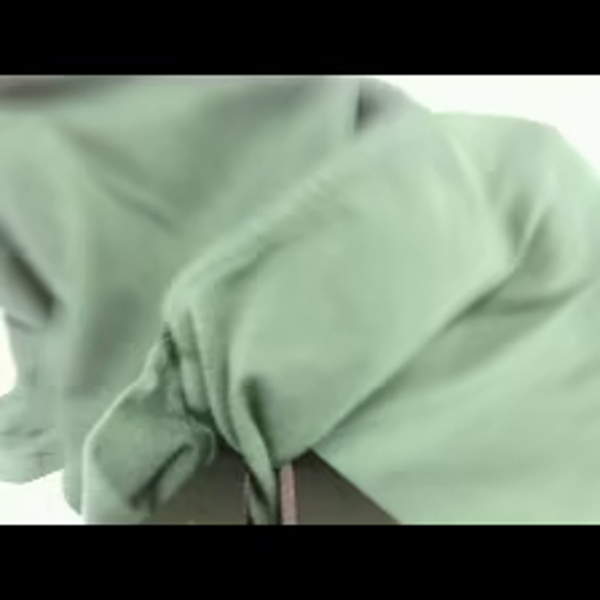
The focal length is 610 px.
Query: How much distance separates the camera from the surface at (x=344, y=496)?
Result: about 14.5 centimeters
